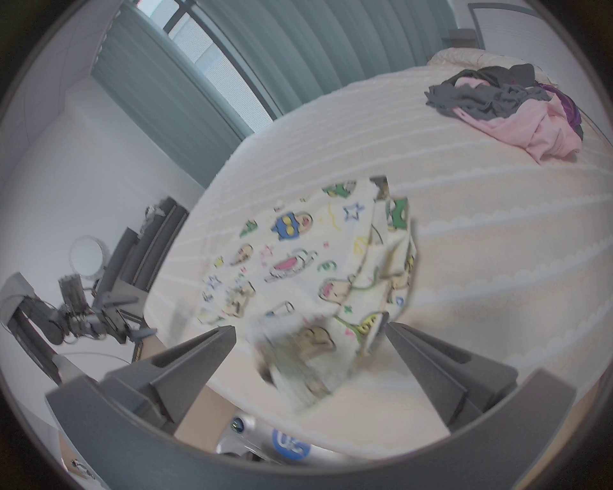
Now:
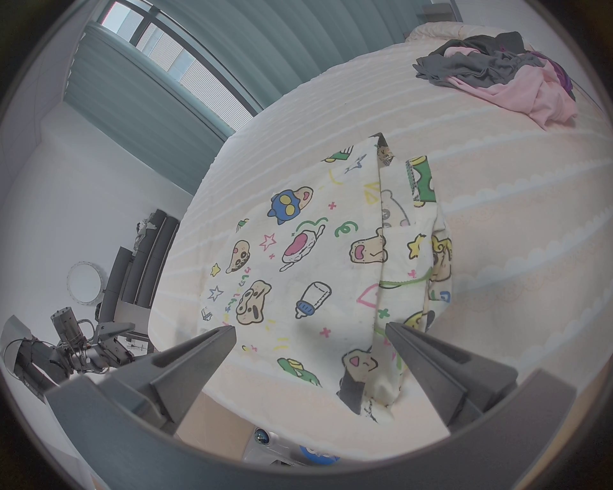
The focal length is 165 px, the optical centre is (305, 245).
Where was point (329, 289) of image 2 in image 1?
moved
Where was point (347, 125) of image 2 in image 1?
[353, 146]
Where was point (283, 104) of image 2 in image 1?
[301, 113]
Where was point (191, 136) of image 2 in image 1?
[210, 131]
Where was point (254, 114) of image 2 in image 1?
[273, 118]
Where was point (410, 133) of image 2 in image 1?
[406, 160]
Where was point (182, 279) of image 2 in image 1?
[186, 266]
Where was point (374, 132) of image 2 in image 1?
[375, 155]
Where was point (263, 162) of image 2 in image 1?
[275, 169]
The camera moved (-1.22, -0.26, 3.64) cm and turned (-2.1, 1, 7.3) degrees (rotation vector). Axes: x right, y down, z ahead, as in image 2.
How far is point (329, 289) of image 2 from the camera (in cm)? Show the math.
Match in image 1: it moved, so can't triangulate
Estimated depth: about 13.1 cm
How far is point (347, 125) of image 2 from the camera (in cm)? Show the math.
Match in image 1: (353, 146)
Lens distortion: too large to triangulate
Estimated depth: about 27.9 cm
